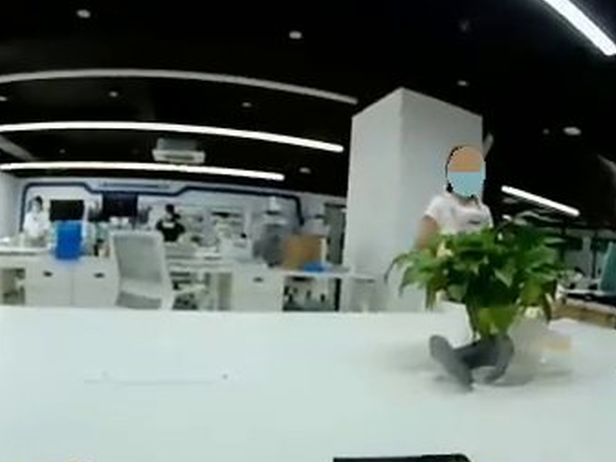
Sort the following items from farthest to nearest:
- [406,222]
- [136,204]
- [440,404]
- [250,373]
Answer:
[136,204] → [406,222] → [250,373] → [440,404]

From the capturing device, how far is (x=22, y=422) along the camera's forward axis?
333mm

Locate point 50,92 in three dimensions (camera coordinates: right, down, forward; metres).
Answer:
(-2.674, -1.568, 3.260)

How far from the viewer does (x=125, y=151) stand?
482.0cm

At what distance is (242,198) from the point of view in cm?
515.3

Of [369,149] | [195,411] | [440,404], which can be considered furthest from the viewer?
[369,149]

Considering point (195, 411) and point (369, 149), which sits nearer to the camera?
point (195, 411)

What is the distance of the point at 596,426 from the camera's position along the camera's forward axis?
40.6 cm

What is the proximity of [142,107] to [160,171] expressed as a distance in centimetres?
110.9

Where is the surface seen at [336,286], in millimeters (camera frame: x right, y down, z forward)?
(286, 557, 3839)

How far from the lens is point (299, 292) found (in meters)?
3.739

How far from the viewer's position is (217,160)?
5316 millimetres

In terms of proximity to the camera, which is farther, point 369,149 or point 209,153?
point 209,153

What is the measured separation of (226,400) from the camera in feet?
1.651

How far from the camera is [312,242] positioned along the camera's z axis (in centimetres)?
332.7

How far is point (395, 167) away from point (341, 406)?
2902mm

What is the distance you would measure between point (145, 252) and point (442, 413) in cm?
189.7

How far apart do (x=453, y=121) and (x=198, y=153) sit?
10.363 feet

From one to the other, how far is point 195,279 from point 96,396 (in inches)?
103.83

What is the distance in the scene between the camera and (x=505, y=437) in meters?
0.407

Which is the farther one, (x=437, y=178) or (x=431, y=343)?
(x=437, y=178)

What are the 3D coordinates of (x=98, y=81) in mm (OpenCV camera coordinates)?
(-2033, -1546, 3232)

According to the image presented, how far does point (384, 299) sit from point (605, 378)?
2499mm
